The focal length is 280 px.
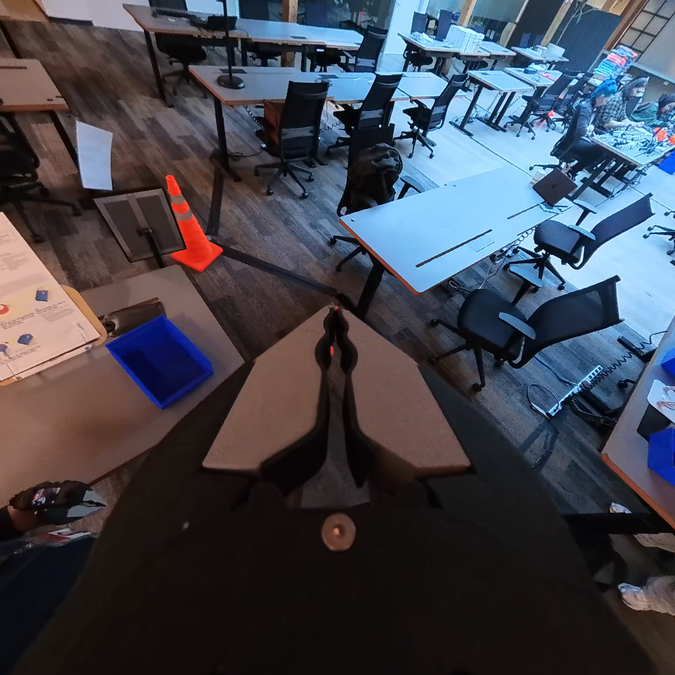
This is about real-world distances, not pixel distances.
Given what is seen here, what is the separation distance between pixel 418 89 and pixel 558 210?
104.80 inches

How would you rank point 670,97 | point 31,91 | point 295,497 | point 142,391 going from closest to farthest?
point 142,391
point 295,497
point 31,91
point 670,97

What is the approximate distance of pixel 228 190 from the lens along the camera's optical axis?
9.931 ft

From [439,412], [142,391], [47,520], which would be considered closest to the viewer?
[439,412]

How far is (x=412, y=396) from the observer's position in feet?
0.274

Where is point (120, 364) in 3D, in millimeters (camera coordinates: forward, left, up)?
(964, 738, -92)

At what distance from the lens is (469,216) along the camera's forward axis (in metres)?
2.252

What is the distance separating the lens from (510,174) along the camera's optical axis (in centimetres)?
291.6

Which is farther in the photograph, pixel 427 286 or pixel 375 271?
pixel 375 271

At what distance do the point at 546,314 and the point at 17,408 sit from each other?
265.7 cm

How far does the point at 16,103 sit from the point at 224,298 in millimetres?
1684

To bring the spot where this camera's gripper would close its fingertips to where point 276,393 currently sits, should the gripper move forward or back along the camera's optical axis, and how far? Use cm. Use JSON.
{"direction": "back", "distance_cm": 6.9}

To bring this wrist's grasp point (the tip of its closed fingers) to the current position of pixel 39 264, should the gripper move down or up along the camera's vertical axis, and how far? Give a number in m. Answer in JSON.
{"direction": "up", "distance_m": 0.215}

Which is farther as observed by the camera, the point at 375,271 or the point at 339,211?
the point at 339,211

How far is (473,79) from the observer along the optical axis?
488.3 centimetres

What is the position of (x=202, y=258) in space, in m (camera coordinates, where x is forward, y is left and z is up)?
(2.298, 1.097, 0.638)

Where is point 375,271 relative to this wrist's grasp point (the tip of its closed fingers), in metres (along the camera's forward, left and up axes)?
(1.770, -0.257, 0.433)

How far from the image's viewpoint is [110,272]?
2159 mm

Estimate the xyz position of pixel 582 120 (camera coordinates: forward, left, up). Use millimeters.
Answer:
(4096, -3547, 3140)

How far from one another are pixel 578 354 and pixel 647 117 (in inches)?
198.18

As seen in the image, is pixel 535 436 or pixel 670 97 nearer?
pixel 535 436

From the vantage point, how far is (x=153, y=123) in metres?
3.462

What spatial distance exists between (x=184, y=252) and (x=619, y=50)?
6.911m

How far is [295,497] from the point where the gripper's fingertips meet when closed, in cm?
170.1

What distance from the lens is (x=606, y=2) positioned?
193.09 inches

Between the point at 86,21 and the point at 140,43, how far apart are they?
2.698 ft

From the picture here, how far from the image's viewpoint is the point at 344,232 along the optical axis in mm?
3016
